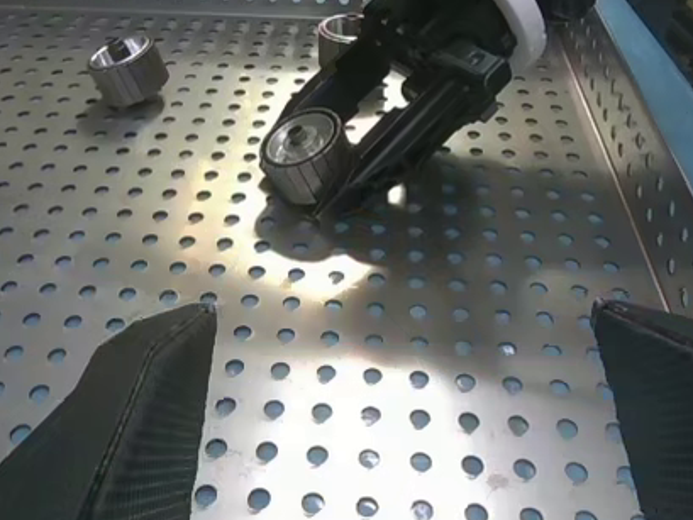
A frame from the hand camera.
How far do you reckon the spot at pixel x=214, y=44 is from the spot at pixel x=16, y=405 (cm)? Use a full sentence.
The distance of the spot at pixel x=214, y=44 from the spot at pixel x=16, y=405 is about 25.1 centimeters.

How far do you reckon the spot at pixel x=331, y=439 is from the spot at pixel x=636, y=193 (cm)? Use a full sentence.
The distance of the spot at pixel x=331, y=439 from the spot at pixel x=636, y=193 is about 16.0 centimeters.

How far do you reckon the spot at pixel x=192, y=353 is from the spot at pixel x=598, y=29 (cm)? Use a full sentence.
The distance of the spot at pixel x=192, y=353 from the spot at pixel x=598, y=29 is about 31.3 centimeters.

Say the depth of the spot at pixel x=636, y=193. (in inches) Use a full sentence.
Relative to the camera, the spot at pixel x=636, y=193 sits at a depth of 10.4 inches.

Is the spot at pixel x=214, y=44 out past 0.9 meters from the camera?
no

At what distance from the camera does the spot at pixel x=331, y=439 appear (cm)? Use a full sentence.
The spot at pixel x=331, y=439 is at a depth of 19.2 centimeters.

